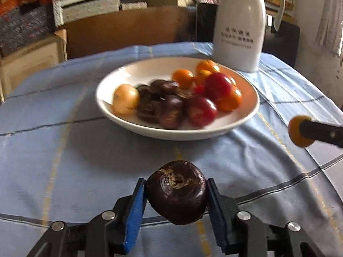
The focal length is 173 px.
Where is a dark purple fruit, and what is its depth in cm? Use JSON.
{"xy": [177, 192], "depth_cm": 10.6}
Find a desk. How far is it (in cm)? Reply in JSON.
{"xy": [37, 158], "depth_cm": 18.6}
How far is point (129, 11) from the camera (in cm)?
84.6
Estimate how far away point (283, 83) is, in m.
0.378
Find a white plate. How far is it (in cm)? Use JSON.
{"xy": [250, 90], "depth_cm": 26.3}
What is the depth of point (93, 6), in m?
0.775
